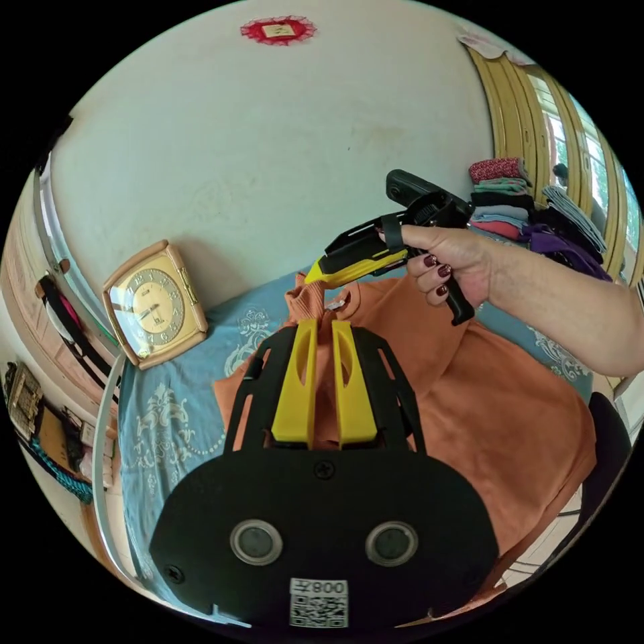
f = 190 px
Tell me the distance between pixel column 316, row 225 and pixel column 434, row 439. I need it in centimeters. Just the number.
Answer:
87.1
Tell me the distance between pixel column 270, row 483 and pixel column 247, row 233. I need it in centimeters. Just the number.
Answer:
83.5
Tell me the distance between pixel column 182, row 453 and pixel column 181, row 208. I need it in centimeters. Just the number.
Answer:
83.7
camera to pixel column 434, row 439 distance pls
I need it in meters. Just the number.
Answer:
0.300
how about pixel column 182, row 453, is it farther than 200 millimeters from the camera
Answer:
yes
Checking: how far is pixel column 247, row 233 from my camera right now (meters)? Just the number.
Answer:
0.689
